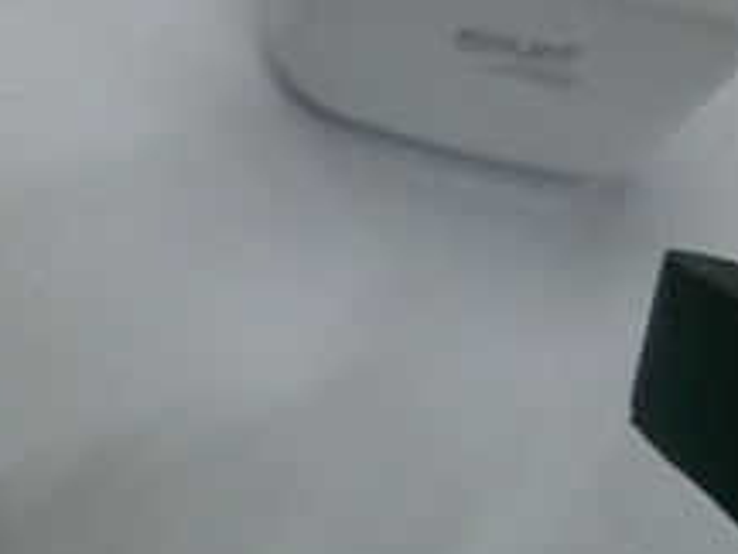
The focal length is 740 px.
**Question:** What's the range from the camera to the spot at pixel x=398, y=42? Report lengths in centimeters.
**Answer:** 16.1cm

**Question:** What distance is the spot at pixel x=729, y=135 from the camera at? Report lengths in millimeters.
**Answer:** 238mm

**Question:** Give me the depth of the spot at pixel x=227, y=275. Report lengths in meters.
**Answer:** 0.149m

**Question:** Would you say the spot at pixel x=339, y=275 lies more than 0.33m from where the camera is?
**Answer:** no

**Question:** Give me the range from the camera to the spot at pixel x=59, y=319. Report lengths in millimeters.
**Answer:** 130mm

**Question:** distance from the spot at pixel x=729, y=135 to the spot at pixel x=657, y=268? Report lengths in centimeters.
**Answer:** 7.0cm

